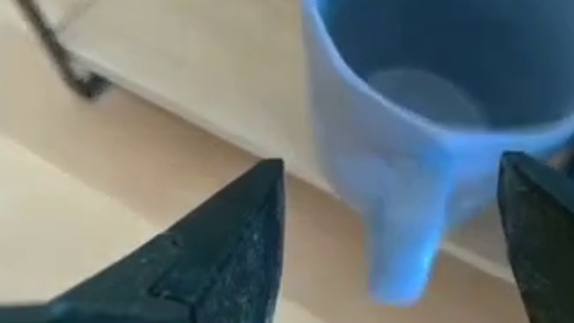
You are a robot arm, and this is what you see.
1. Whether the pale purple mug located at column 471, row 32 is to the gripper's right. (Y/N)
Y
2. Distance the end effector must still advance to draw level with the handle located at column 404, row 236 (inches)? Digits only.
0.9
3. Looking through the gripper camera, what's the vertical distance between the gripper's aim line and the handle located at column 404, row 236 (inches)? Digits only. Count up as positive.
-1.1
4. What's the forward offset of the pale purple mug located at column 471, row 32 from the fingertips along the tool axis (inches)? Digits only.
3.8
